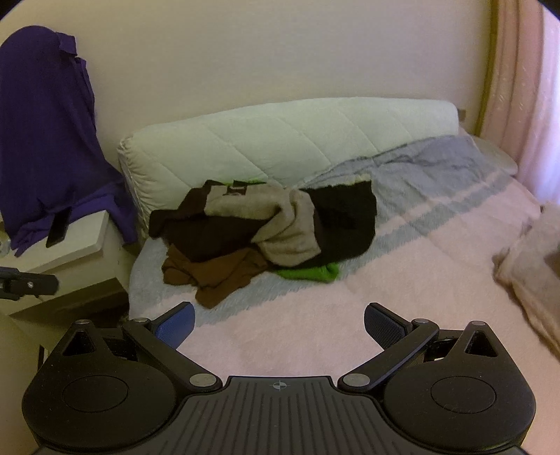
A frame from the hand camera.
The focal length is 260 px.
farthest of the spot at pixel <272, 42> and the spot at pixel <424, 154> = the spot at pixel <424, 154>
shallower of the spot at pixel <478, 340> and the spot at pixel <238, 164> = the spot at pixel <478, 340>
the spot at pixel <377, 39> camera distance = 80.2 cm
farther one between the spot at pixel <219, 325> and the spot at pixel <108, 337> = the spot at pixel <219, 325>
